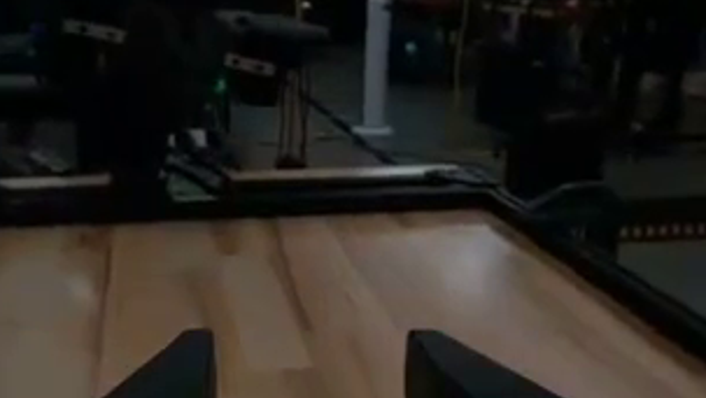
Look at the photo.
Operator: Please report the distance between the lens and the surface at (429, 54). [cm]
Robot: Close to 584.0cm.
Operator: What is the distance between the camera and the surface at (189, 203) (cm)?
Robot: It's about 74.9cm away.
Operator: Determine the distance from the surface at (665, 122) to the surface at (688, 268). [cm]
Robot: Best guess: 215.3cm.
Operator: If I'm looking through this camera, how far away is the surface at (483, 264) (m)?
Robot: I'd estimate 0.672m.
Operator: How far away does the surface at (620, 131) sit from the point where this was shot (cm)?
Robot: It's roughly 503.2cm from the lens.
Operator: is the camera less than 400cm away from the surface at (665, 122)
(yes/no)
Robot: no
